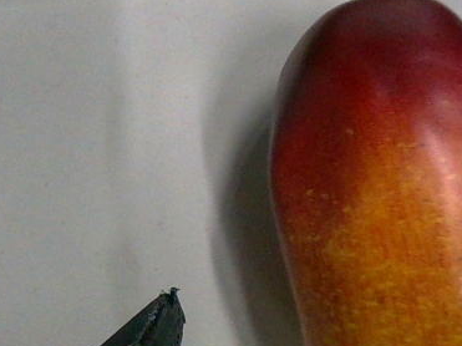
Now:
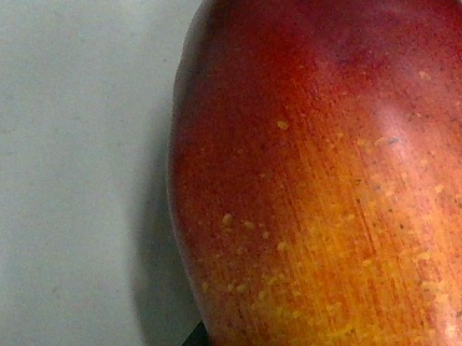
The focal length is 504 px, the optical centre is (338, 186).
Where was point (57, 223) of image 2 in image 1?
[165, 174]
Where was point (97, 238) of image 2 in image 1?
[195, 188]
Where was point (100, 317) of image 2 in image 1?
[192, 248]
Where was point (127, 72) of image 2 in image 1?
[227, 66]
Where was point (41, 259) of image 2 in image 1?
[151, 200]
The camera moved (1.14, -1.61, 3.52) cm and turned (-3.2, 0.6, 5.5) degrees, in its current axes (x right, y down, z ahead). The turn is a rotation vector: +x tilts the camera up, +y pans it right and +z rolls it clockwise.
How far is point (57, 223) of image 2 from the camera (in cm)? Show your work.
Same point in image 1: (165, 174)
Lens distortion: small
Corrected for the turn = (165, 174) rotated by (3.2, -0.6, -5.5) degrees = (157, 163)
Disparity in x = 157 - 57 = 100 px
Pixels from centre = 157 - 338 = -181 px
Depth = (focal length × move right - pixels from centre × move ahead) / disparity = (504 × 1.14 - (-181) × 3.52) / 100 = (574.56 - (-637.12)) / 100 = 1211.68 / 100 = 12.1 cm
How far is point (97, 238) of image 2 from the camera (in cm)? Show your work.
Same point in image 1: (195, 188)
Lens distortion: small
Corrected for the turn = (195, 188) rotated by (3.2, -0.6, -5.5) degrees = (189, 174)
Disparity in x = 189 - 97 = 92 px
Pixels from centre = 189 - 338 = -149 px
Depth = (focal length × move right - pixels from centre × move ahead) / disparity = (504 × 1.14 - (-149) × 3.52) / 92 = (574.56 - (-524.48)) / 92 = 1099.04 / 92 = 11.9 cm
